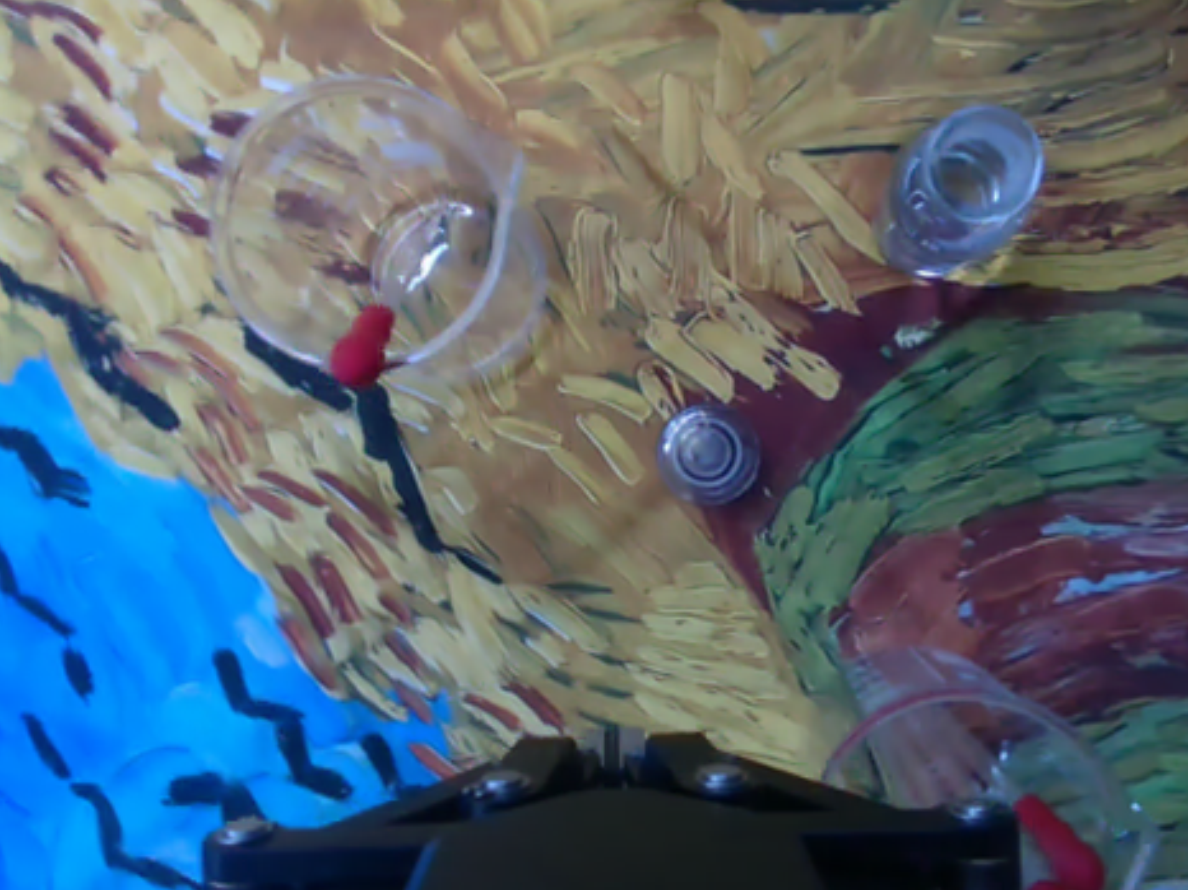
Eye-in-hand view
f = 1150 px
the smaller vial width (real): 3.7 cm
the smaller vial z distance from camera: 42.3 cm
